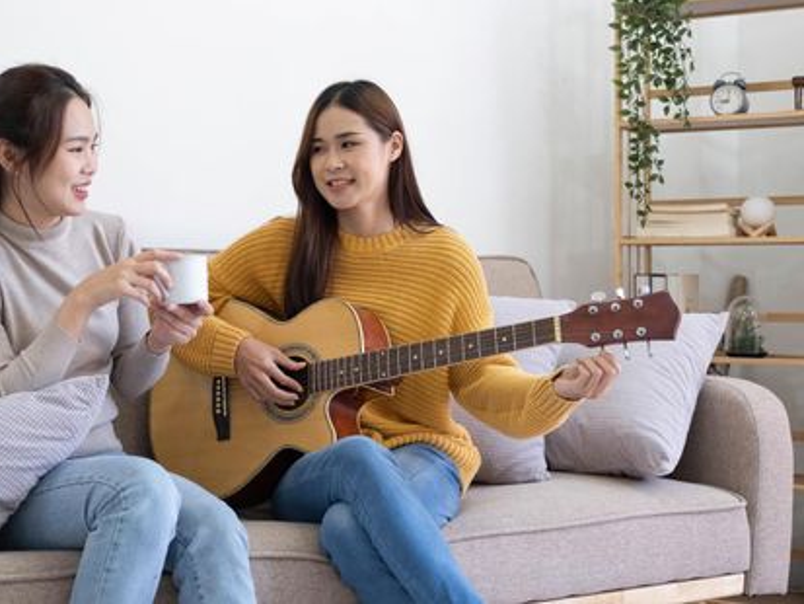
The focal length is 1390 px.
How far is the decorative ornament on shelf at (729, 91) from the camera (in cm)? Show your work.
Endpoints: (729, 72), (729, 115)
Actual span ~ 11.7 cm
Apparent span = 115 - 72 = 43 px
Depth = focal length * actual span / apparent span = 1390 * 11.7 / 43 = 378.2 cm
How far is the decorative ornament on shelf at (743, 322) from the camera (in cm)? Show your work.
Endpoints: (745, 295), (745, 357)
Actual span ~ 16.7 cm
Apparent span = 357 - 295 = 62 px
Depth = focal length * actual span / apparent span = 1390 * 16.7 / 62 = 374.4 cm
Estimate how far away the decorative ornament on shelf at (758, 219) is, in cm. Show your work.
Endpoints: (756, 196), (756, 237)
Actual span ~ 11.1 cm
Apparent span = 237 - 196 = 41 px
Depth = focal length * actual span / apparent span = 1390 * 11.1 / 41 = 376.3 cm
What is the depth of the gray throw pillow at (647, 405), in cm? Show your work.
Endpoints: (549, 468), (726, 315)
Actual span ~ 42.7 cm
Apparent span = sqrt((726 - 549)**2 + (468 - 315)**2) = 234 px
Depth = focal length * actual span / apparent span = 1390 * 42.7 / 234 = 253.6 cm
